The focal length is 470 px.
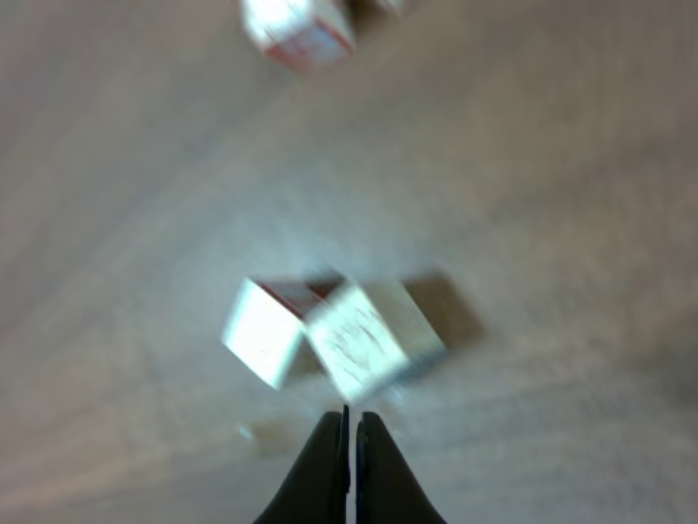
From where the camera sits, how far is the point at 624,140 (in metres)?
0.141

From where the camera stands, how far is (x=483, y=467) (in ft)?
0.535

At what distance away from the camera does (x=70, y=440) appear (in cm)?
32.4

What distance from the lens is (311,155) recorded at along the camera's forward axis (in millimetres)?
208

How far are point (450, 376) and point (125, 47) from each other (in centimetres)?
27.7

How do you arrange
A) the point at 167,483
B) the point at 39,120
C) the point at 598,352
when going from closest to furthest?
the point at 598,352 → the point at 167,483 → the point at 39,120

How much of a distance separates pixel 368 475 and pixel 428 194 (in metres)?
0.126

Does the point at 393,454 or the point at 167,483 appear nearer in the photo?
the point at 393,454

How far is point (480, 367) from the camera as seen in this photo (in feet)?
0.539

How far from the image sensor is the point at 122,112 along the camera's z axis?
29.4cm

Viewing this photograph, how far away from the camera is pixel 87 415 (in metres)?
0.311

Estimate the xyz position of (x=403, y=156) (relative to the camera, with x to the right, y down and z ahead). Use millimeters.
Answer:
(21, -41, 183)

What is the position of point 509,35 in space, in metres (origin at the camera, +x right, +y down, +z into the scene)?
(0.055, -0.078, 0.160)

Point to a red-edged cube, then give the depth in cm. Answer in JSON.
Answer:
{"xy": [298, 22], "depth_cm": 18.0}

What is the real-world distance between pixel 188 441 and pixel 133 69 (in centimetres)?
22.3

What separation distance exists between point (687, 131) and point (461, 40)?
8.0cm

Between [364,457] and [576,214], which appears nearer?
[364,457]

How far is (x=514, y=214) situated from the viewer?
0.159 meters
